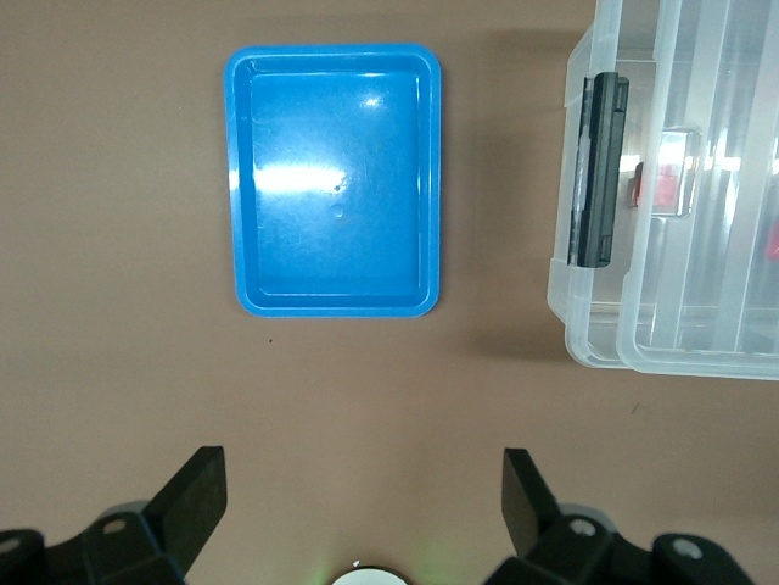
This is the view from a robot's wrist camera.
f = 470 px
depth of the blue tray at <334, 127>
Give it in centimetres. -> 60.3 centimetres.
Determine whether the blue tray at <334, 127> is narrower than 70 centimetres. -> Yes.
